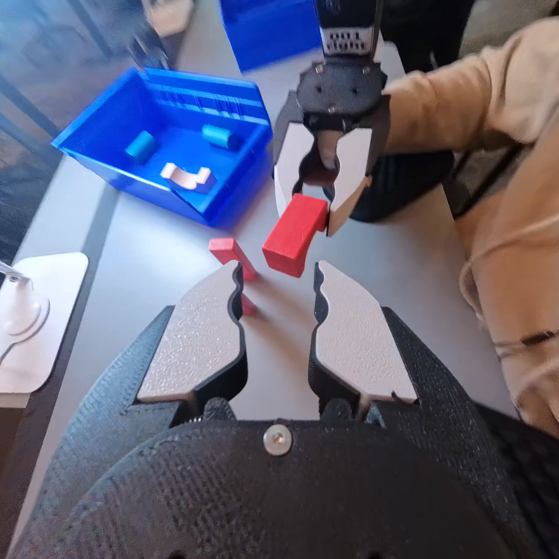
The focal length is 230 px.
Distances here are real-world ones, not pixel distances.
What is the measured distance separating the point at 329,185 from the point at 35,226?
0.59 metres

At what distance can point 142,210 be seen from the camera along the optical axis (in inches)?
17.26

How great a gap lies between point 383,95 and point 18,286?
60.9 centimetres

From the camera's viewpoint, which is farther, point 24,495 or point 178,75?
point 178,75

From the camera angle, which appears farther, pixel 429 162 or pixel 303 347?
pixel 429 162

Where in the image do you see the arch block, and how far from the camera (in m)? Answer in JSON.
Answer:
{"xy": [290, 239], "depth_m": 0.179}

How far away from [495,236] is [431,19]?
854mm

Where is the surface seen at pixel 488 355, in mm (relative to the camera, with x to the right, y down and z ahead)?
(228, 84, 256)

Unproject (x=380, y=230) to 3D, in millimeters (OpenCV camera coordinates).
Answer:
(145, -70, 335)

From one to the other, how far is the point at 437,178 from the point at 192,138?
46.0 centimetres

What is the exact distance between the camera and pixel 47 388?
33.7cm

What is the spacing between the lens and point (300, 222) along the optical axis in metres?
0.18

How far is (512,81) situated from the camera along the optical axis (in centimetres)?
28.5

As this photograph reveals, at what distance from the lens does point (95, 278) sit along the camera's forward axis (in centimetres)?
39.8

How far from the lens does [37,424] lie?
1.050ft

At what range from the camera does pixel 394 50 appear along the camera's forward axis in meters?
0.48

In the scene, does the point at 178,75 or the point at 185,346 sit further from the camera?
the point at 178,75

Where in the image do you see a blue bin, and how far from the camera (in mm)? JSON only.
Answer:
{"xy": [242, 193], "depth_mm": 410}

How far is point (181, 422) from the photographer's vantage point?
2.37 inches
